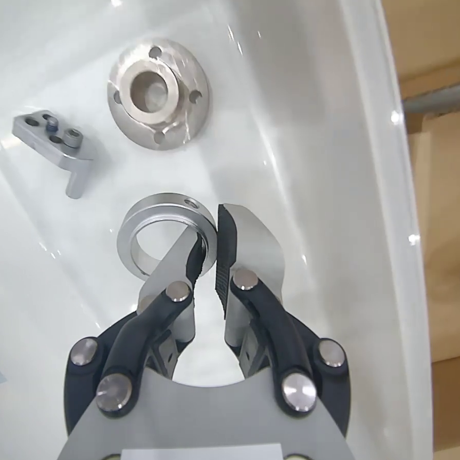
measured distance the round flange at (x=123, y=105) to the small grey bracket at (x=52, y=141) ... 4.6 cm
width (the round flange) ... 5.9 cm
